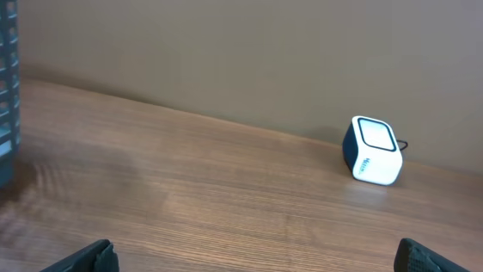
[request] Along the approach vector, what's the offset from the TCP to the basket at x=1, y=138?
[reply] In the pointing direction, the distance still to close between the jaws and the basket at x=1, y=138 is 20.0cm.
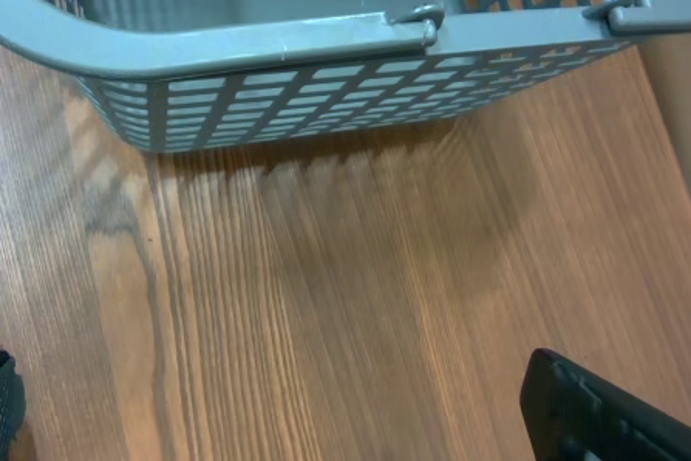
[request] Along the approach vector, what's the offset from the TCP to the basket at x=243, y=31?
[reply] In the pointing direction, the distance still to close between the jaws and the basket at x=243, y=31 is 11.0cm.
